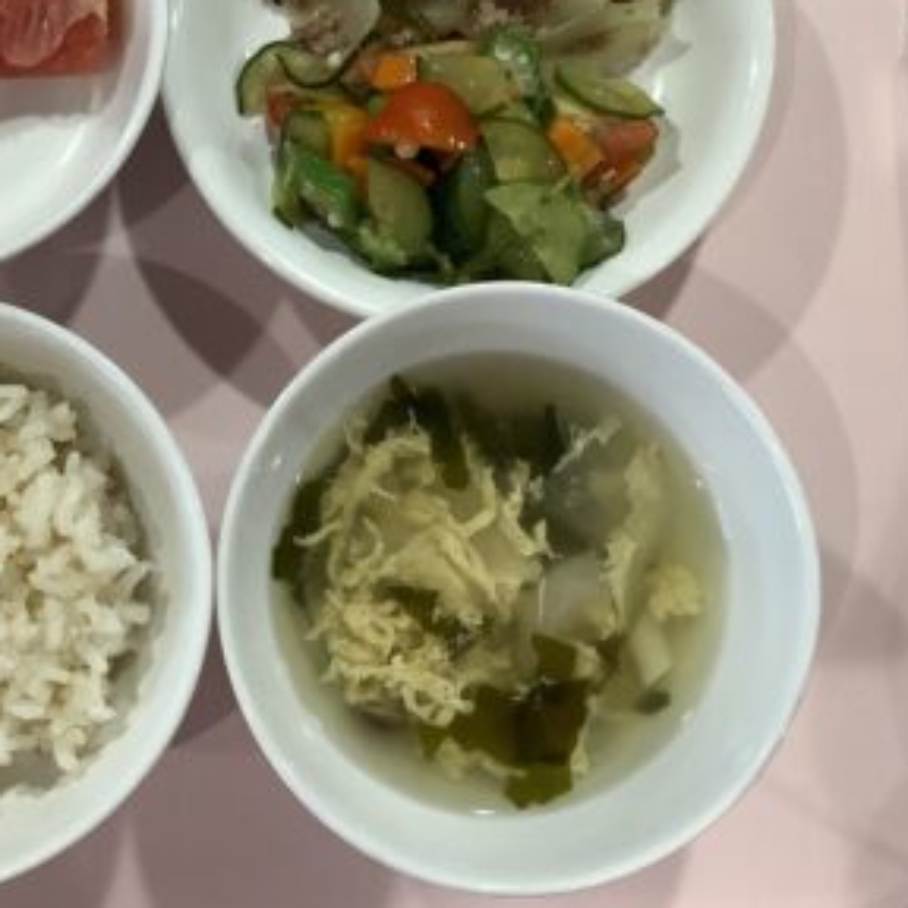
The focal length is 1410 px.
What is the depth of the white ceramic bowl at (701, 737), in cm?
31.9
